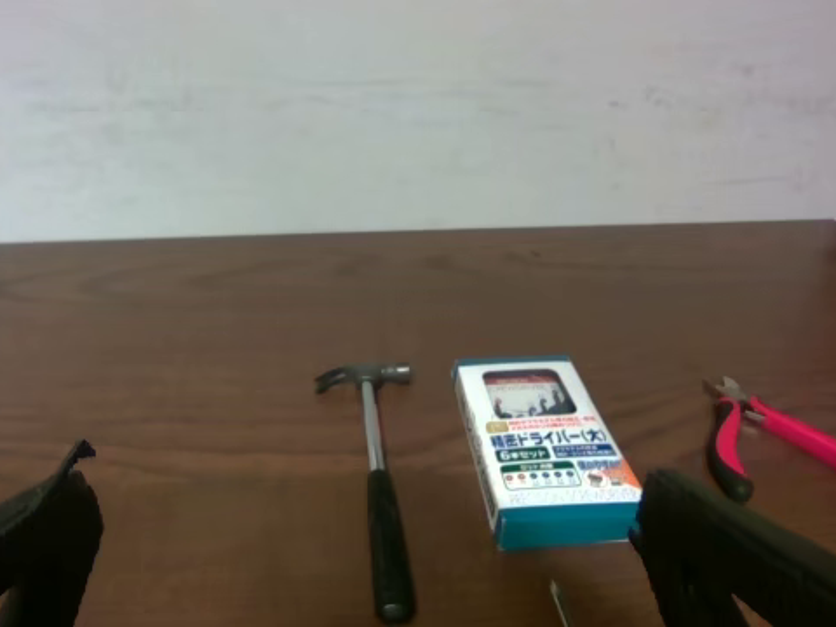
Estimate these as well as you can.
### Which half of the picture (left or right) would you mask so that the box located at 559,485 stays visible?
left

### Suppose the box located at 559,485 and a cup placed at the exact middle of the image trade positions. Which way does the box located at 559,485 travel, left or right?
left

